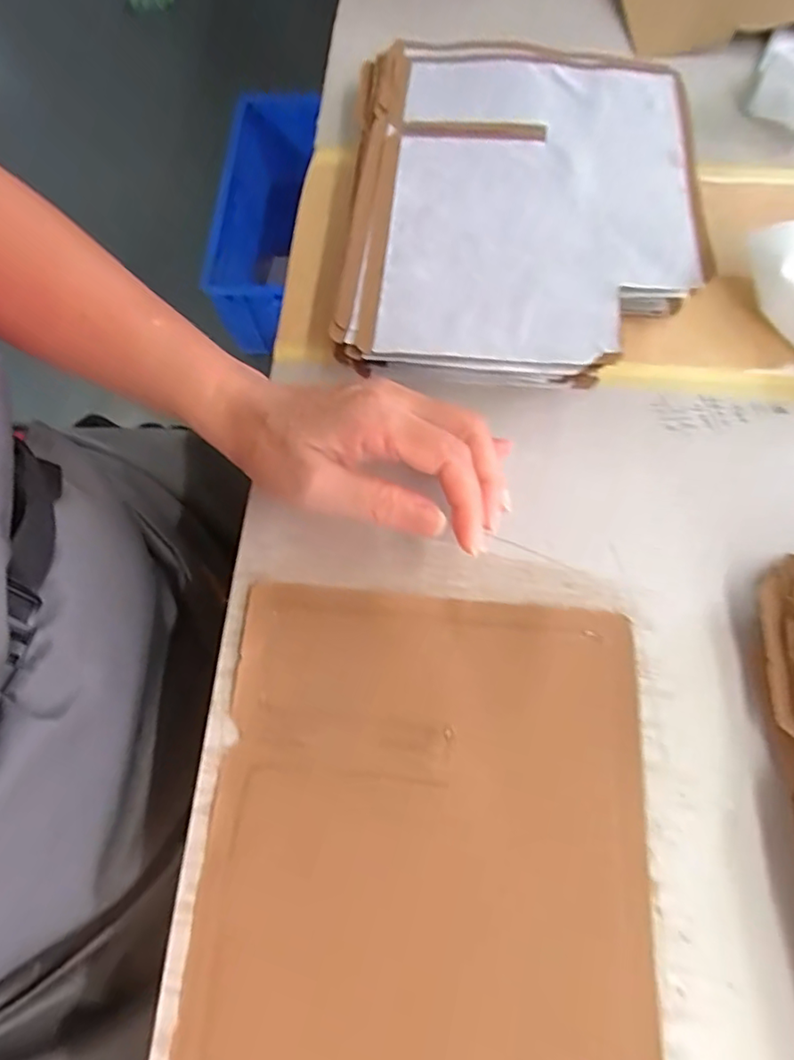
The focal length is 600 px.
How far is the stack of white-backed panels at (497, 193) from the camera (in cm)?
37.5
